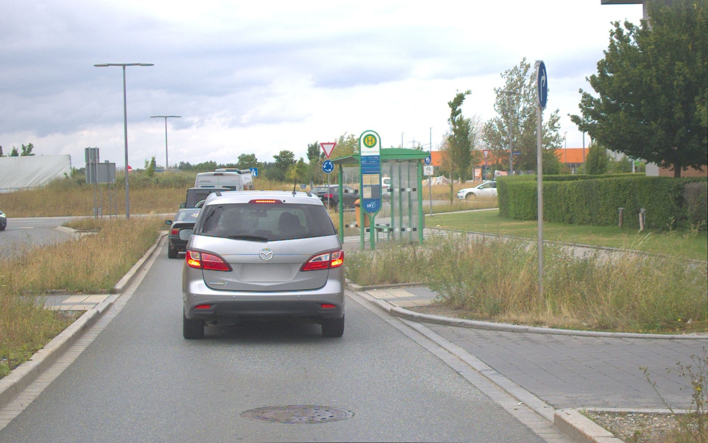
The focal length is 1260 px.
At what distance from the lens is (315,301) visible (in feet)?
41.7

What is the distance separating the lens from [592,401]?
925 cm

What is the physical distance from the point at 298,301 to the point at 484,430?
462 centimetres

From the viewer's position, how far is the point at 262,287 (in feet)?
41.7

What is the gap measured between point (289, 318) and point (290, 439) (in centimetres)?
470

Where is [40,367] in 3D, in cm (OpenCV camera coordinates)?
(-262, 125, 1063)

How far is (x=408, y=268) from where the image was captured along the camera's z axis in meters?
21.1

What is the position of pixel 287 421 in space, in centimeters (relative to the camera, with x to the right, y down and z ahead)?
(-44, 140, 868)

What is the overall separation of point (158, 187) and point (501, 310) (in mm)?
57499

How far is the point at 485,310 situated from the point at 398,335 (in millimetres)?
2084

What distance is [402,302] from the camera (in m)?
17.6

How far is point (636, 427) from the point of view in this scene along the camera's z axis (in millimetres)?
8031

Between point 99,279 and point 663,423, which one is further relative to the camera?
point 99,279

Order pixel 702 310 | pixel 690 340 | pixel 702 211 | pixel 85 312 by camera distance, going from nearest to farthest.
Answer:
pixel 690 340 → pixel 702 310 → pixel 85 312 → pixel 702 211

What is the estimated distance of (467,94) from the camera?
213 ft

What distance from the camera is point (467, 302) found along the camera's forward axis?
1618 cm

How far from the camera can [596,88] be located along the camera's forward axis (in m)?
34.0

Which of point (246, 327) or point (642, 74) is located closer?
point (246, 327)

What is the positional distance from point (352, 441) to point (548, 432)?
1308 mm

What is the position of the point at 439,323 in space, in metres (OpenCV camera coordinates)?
(1.03, 1.24, 14.86)

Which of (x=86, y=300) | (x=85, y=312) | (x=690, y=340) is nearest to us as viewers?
(x=690, y=340)

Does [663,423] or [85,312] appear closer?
[663,423]

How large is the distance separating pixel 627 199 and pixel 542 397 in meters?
27.5
